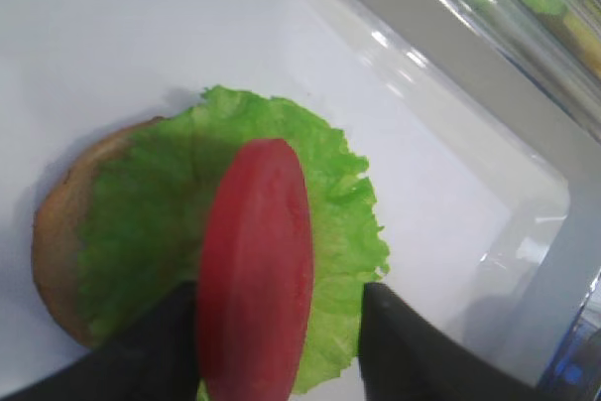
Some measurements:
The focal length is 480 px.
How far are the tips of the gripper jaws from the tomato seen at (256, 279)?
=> My estimate: 1.8cm.
